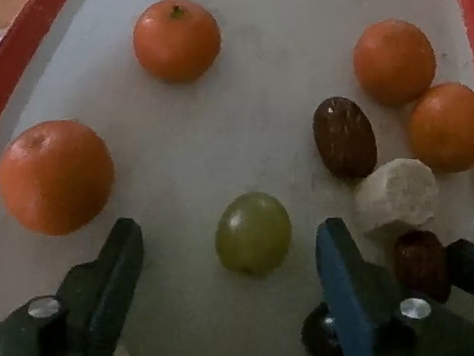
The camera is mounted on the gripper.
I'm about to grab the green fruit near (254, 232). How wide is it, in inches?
0.9 in
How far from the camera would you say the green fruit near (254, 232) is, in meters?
0.117 m
